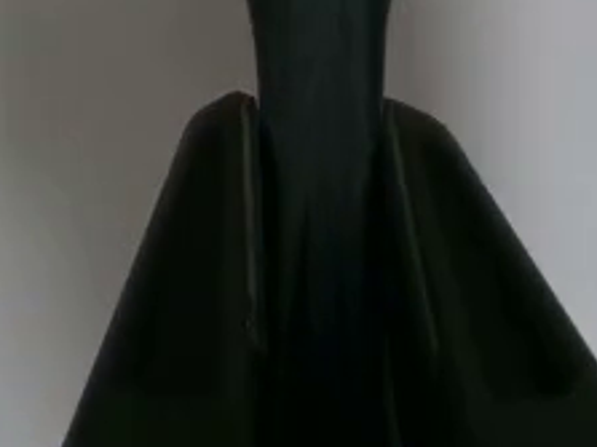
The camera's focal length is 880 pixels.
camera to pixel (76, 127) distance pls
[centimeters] 18
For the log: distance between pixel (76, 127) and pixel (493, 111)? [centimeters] 9
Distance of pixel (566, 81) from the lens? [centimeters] 18
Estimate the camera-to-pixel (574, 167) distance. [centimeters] 18
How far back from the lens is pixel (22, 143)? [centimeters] 18
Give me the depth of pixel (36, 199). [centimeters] 18
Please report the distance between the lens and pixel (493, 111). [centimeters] 18
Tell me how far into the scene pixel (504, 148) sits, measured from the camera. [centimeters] 18
